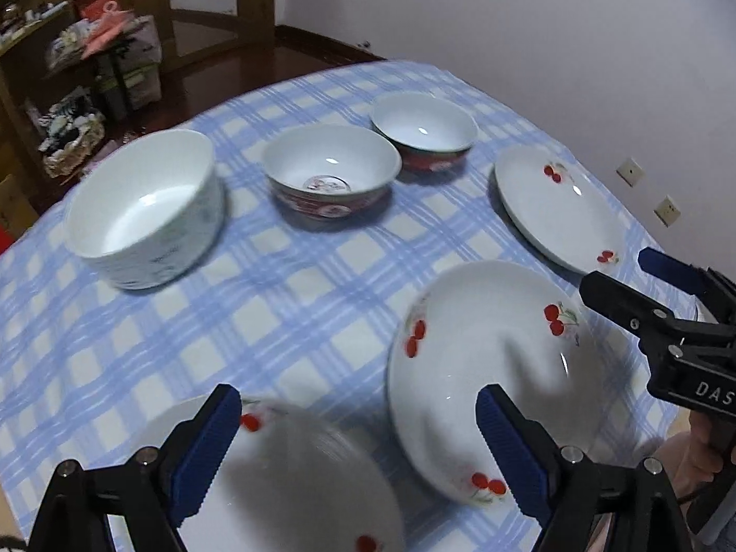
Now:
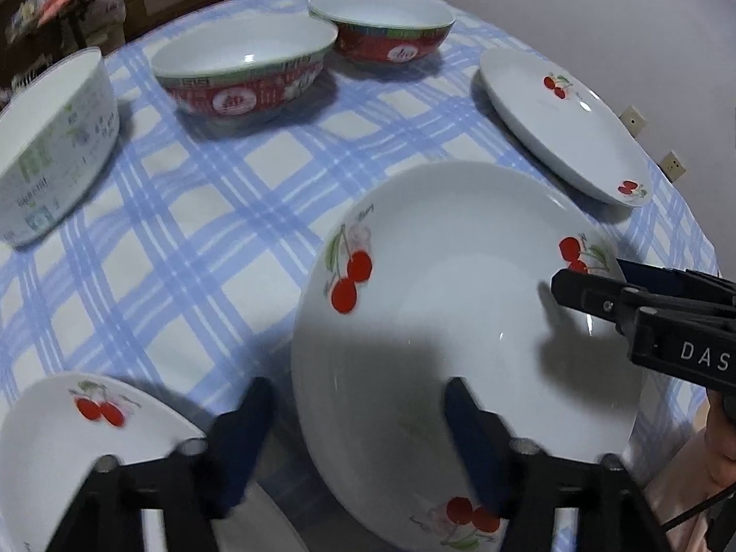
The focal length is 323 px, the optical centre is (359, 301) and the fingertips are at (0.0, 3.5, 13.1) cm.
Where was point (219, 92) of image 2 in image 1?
[325, 205]
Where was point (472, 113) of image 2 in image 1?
[488, 212]
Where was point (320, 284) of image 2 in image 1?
[401, 340]
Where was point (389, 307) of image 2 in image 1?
[435, 353]
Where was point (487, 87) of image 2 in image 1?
[498, 186]
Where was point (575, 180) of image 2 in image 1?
[559, 261]
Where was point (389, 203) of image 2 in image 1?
[440, 292]
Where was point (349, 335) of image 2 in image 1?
[414, 369]
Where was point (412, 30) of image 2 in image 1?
[450, 152]
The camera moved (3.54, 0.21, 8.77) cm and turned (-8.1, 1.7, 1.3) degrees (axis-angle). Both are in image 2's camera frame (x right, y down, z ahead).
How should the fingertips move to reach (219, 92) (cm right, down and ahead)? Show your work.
Match in image 1: (325, 205)
Lens distortion: too large to triangulate
Depth by eye ~ 11.6 cm
Right of the camera ~ -6.5 cm
Down from the camera ~ -9.7 cm
From the fingertips = (right, down, depth) - fingertips = (-6.5, -9.7, 11.6) - (0.0, 3.5, 13.1) = (-6.5, -13.2, -1.5) cm
Between the fingers? no
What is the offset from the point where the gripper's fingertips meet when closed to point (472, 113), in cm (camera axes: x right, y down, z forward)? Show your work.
Match in image 1: (488, 212)
Lens distortion: too large to triangulate
Depth by eye ~ 18.8 cm
Right of the camera ~ 7.9 cm
Down from the camera ~ -13.1 cm
From the fingertips = (right, down, depth) - fingertips = (7.9, -13.1, 18.8) - (0.0, 3.5, 13.1) = (7.9, -16.6, 5.7) cm
Between the fingers? no
